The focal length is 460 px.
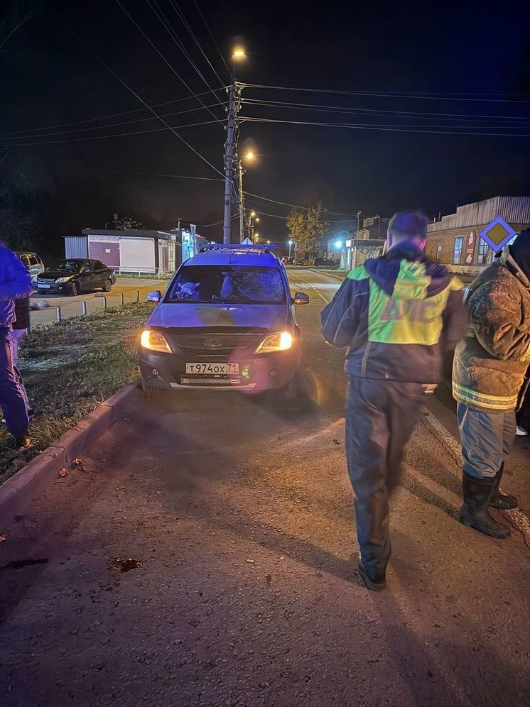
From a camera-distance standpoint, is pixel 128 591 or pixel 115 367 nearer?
pixel 128 591

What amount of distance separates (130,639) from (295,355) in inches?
135

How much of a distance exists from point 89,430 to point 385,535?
2958mm

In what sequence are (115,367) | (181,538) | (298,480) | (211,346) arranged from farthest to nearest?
(115,367), (211,346), (298,480), (181,538)

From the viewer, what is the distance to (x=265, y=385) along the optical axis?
4.95 m

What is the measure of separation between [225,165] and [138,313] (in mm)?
9372

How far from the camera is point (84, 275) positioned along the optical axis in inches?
862

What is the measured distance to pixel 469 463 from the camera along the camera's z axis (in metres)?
3.11

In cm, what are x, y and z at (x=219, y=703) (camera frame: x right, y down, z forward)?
(-18, 139, 184)

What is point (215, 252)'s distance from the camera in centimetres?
732

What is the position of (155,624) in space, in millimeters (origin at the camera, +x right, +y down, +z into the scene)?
(-531, 1311, 2246)

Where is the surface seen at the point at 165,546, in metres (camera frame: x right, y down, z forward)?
(-0.61, 1.19, 2.86)

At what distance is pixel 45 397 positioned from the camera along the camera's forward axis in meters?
5.49

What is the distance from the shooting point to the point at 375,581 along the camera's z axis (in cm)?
250

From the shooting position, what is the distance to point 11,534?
296cm

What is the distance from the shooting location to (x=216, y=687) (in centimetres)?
191

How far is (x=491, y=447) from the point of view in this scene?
3002mm

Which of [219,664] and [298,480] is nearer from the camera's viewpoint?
[219,664]

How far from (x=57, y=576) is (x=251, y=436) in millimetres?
2291

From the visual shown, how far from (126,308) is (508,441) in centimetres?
1401

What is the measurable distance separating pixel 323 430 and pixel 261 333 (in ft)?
3.94

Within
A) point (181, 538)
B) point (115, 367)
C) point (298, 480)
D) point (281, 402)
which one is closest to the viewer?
point (181, 538)
